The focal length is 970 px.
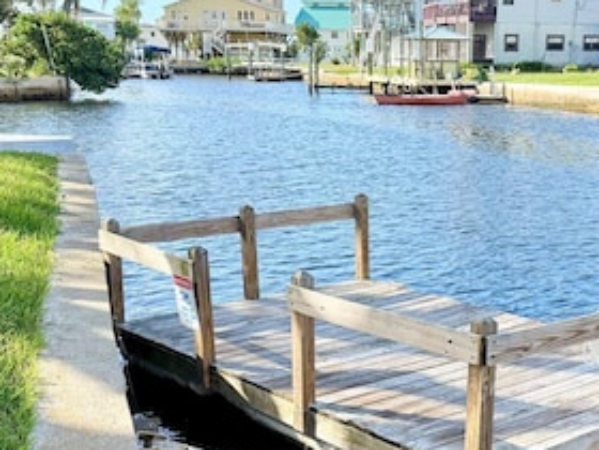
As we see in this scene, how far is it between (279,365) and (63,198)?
259 inches

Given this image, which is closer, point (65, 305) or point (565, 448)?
point (565, 448)

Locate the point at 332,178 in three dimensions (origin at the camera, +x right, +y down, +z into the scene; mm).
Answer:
(824, -1093, 23655)

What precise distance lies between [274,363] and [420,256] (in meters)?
7.03

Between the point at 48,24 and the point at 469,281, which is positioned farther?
the point at 48,24

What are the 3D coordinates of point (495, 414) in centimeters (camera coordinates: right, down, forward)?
(135, 131, 656)

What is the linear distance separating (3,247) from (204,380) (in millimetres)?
2455

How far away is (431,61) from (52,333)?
64133mm

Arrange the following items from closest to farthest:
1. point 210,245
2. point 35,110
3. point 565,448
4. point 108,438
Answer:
1. point 108,438
2. point 565,448
3. point 210,245
4. point 35,110

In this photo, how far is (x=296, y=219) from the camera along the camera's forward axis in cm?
939

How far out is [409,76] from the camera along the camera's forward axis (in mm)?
66420

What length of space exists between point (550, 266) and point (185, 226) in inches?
257

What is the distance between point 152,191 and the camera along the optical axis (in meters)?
20.8

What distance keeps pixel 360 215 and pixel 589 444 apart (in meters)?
4.23

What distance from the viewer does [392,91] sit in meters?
57.2

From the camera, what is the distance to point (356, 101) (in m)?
54.7

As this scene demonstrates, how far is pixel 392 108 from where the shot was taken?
161ft

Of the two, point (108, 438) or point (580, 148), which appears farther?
point (580, 148)

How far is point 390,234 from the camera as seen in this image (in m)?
16.3

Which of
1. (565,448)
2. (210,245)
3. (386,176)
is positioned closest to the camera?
(565,448)

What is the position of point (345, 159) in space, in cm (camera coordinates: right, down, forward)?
(132, -181, 2760)

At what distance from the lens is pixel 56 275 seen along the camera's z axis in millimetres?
8801

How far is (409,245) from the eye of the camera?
15.3 meters
